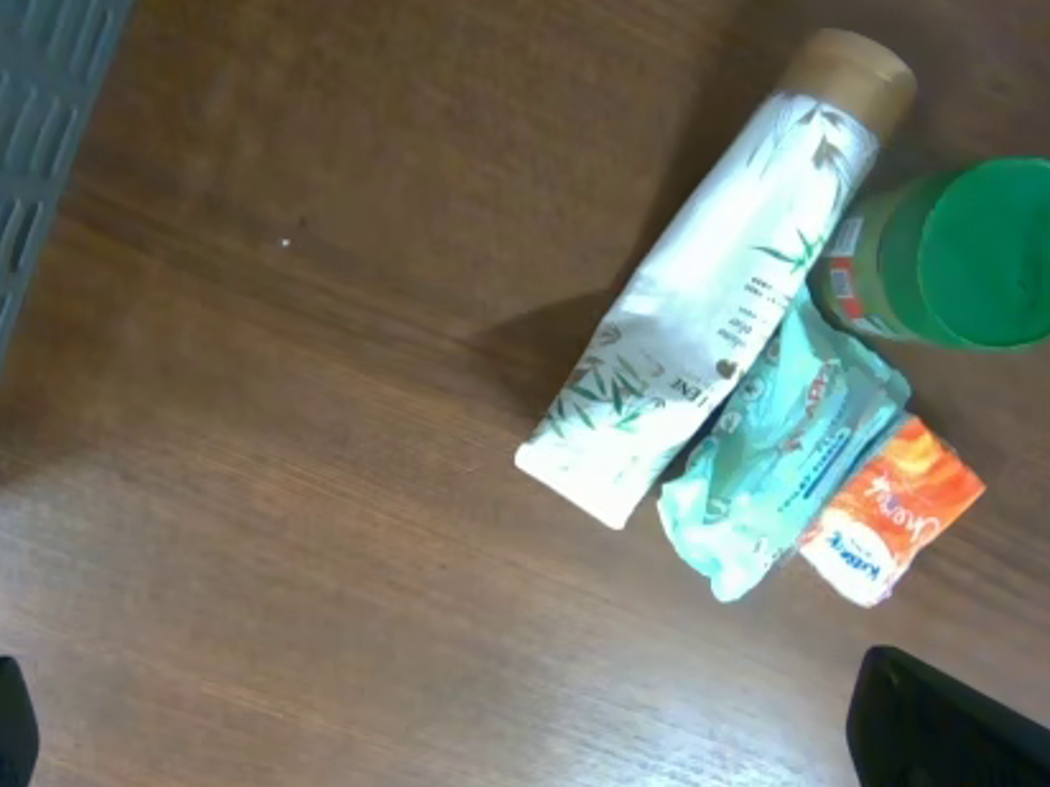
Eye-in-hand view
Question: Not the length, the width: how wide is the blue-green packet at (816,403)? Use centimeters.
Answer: 5.7 cm

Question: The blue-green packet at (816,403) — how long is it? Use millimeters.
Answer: 120 mm

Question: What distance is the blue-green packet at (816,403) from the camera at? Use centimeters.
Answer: 32.9 cm

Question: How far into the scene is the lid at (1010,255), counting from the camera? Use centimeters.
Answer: 28.0 cm

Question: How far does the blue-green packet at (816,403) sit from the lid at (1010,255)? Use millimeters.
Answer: 83 mm

